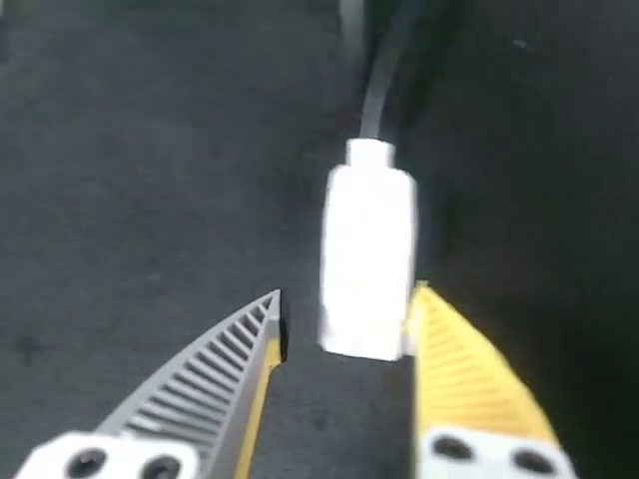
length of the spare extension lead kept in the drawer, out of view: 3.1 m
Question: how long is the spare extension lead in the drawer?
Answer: 3.1 m

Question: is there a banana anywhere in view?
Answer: no, there isn't

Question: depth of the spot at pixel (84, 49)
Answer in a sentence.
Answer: The spot at pixel (84, 49) has a depth from the camera of 144 mm.

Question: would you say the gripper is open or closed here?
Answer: it's open

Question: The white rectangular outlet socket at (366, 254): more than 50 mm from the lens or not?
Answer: Yes.

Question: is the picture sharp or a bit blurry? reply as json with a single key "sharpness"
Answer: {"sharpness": "a bit blurry"}

